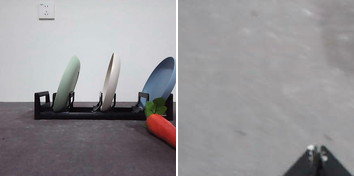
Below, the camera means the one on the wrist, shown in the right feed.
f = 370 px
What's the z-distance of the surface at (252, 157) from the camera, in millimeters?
The surface at (252, 157) sits about 288 mm away.
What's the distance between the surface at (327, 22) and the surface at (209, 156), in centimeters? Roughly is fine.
Estimated: 28 cm.
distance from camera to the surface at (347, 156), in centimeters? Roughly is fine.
It's 29 cm away.
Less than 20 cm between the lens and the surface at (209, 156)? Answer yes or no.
no
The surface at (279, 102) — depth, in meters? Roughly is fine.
0.35 m.
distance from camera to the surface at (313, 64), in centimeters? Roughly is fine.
I'd estimate 40 cm.
